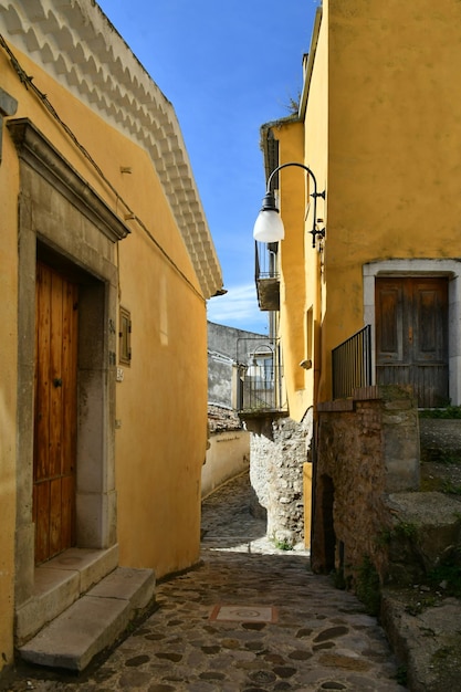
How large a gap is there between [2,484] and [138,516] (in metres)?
3.09

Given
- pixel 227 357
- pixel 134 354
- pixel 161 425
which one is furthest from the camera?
pixel 227 357

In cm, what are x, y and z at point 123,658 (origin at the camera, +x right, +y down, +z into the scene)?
(-66, 193, 369)

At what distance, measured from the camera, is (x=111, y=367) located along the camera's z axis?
5.16 metres

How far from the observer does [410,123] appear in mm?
8859

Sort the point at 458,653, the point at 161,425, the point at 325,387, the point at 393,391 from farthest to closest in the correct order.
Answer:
the point at 325,387
the point at 161,425
the point at 393,391
the point at 458,653

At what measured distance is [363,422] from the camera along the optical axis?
5898 mm

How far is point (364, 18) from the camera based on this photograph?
8.88 metres

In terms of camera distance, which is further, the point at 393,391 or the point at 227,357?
the point at 227,357

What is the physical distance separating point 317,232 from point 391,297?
1.49 m

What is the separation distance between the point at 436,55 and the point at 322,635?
8288mm

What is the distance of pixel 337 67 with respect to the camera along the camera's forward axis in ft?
29.1

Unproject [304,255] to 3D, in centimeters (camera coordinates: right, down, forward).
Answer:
(151, -183, 1210)

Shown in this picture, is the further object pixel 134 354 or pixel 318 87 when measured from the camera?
pixel 318 87

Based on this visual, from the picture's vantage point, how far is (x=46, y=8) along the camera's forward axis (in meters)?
3.85

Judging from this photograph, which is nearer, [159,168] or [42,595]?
[42,595]

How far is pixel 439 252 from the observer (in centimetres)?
870

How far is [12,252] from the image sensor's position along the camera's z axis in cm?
343

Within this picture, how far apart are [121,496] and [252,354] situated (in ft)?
59.6

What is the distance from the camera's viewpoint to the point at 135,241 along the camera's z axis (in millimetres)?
6223

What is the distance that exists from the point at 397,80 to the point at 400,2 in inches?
46.1

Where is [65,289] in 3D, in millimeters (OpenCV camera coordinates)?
(-1345, -465, 4863)

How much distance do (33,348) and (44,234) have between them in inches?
29.6
